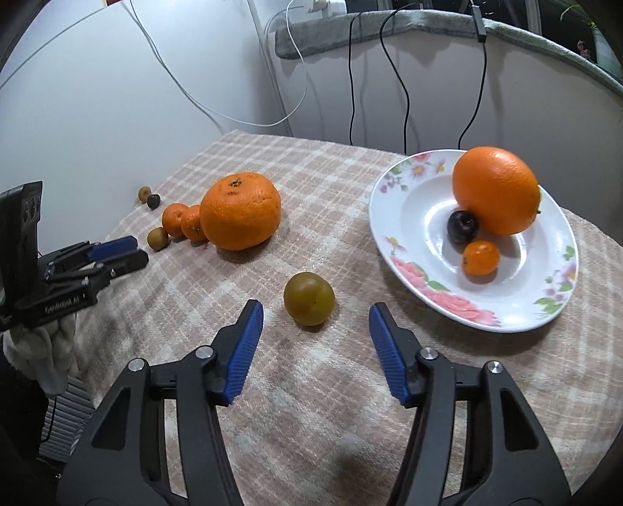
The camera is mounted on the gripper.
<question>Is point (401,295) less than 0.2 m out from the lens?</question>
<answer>Yes.</answer>
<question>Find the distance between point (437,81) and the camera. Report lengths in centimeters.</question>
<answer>About 29.1 cm from the camera.</answer>
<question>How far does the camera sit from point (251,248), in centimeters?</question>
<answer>21.0 cm or so.</answer>
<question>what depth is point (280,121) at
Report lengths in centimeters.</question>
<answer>I'd estimate 55.3 cm.</answer>
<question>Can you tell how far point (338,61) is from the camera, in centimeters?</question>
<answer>Approximately 36.4 cm.</answer>
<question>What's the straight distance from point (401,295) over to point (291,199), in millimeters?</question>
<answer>approx 147 mm</answer>
